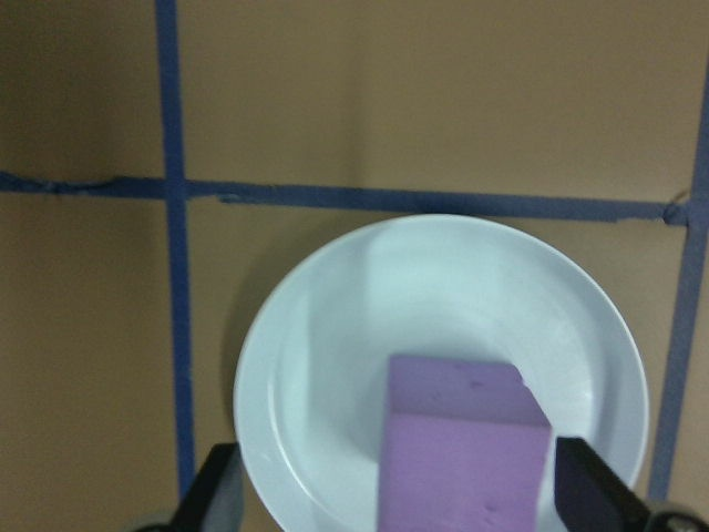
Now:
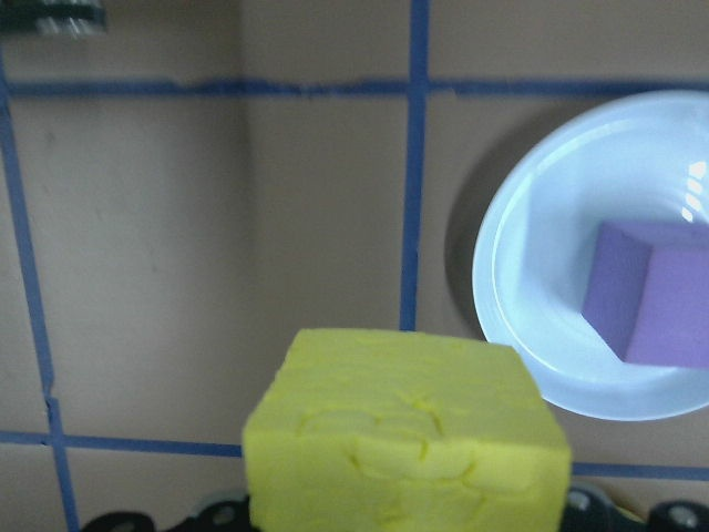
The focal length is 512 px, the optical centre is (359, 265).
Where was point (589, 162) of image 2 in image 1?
[373, 284]
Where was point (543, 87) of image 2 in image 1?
[317, 196]
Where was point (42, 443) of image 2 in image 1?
out of view
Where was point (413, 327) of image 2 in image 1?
[192, 471]
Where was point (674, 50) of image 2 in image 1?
[462, 160]
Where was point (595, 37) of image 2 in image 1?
[372, 143]
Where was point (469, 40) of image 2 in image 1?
[230, 141]
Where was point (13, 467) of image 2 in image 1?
out of view
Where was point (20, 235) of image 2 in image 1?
out of view
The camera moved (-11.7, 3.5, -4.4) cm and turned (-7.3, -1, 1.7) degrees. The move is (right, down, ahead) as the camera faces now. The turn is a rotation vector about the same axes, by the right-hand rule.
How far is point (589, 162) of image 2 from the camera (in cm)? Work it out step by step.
In image 1: (373, 284)
Lens distortion: small
Without the rotation = (373, 284) rotated by (7.3, 1, -1.7) degrees = (382, 218)
Shift in x = 382 − 589 = -207 px
Pixels from centre = 382 − 359 = 23 px
Depth = (focal length × move right − pixels from centre × move ahead) ÷ shift = (512 × (-11.7) − 23 × (-4.4)) ÷ (-207) = (-5990.4 − (-101.2)) ÷ (-207) = -5889.2 ÷ (-207) = 28.5 cm
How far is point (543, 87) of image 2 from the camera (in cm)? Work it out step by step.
In image 1: (317, 196)
Lens distortion: small
Without the rotation = (317, 196) rotated by (7.3, 1, -1.7) degrees = (322, 129)
Shift in x = 322 − 543 = -221 px
Pixels from centre = 322 − 359 = -37 px
Depth = (focal length × move right − pixels from centre × move ahead) ÷ shift = (512 × (-11.7) − (-37) × (-4.4)) ÷ (-221) = (-5990.4 − 162.8) ÷ (-221) = -6153.2 ÷ (-221) = 27.8 cm
